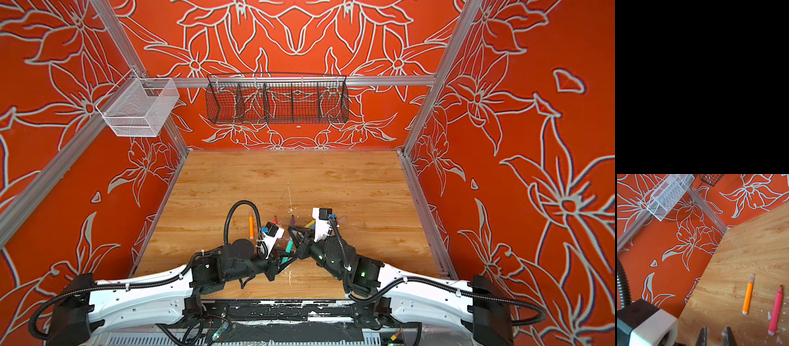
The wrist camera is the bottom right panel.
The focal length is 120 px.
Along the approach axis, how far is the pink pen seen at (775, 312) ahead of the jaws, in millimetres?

148 mm.

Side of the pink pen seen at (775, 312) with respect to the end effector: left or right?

Right.

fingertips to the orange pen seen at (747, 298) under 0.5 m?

Yes.

